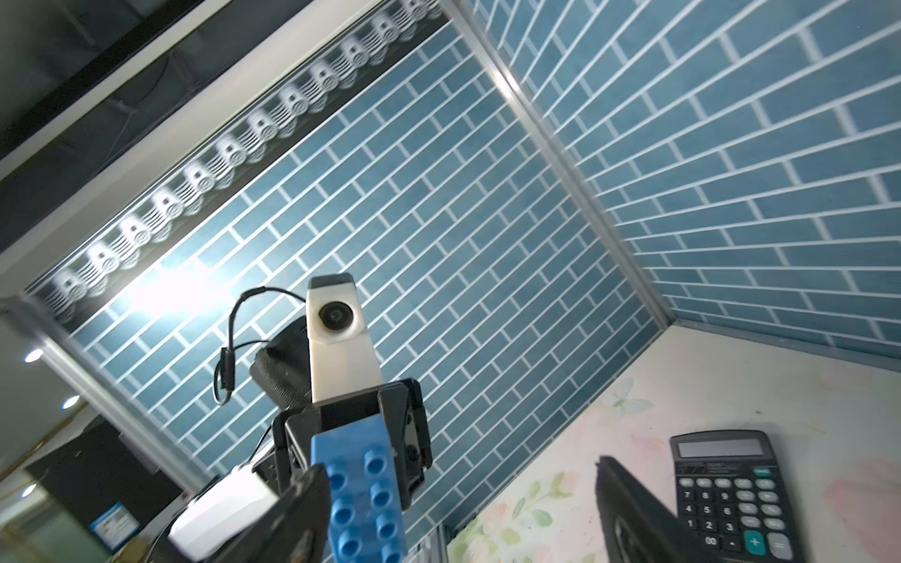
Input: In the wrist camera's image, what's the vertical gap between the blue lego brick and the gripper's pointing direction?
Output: That's 5.3 cm down, gripper frame.
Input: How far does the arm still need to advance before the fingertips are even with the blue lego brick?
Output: Roughly 1.1 cm.
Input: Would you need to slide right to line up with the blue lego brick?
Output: No.
